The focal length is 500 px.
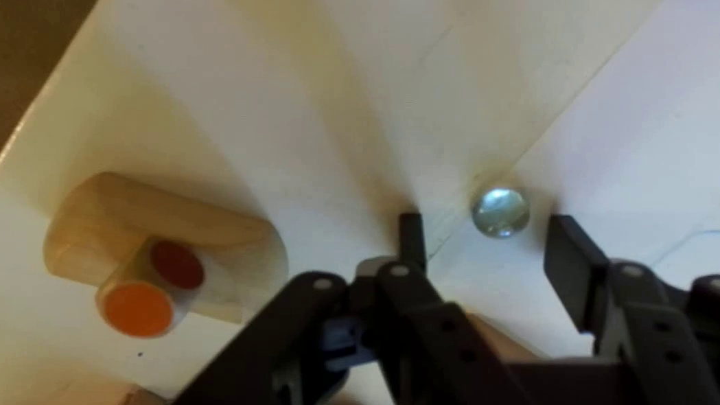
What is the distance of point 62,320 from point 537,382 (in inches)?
6.48

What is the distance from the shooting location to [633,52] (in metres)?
0.142

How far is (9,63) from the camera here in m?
1.126

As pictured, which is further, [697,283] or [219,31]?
[219,31]

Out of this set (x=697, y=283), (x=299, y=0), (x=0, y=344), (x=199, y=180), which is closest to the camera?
(x=697, y=283)

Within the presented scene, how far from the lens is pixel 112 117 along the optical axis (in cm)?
15.2

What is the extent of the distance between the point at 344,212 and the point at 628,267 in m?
0.084

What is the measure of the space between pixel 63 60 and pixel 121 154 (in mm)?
30

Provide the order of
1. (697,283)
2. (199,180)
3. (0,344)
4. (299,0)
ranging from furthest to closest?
1. (0,344)
2. (199,180)
3. (299,0)
4. (697,283)

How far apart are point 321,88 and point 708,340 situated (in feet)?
0.384

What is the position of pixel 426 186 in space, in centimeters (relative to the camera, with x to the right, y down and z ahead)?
(2.1, -0.5, 16.0)

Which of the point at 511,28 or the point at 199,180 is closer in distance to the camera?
the point at 511,28

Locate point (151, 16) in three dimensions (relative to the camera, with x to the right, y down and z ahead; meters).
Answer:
(-0.056, -0.051, 0.140)

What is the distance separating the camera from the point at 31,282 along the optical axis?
0.580ft

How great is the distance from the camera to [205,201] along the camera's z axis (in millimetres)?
163

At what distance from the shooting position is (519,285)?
0.577 feet

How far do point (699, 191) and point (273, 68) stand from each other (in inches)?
5.61

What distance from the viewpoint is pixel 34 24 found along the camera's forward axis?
109.3 centimetres

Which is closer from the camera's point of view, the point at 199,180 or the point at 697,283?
the point at 697,283

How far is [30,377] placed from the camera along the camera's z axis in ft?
0.638

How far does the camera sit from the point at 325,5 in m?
0.138

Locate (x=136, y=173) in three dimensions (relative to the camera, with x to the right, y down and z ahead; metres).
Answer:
(-0.068, -0.009, 0.159)

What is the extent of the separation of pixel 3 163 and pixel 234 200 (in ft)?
0.224
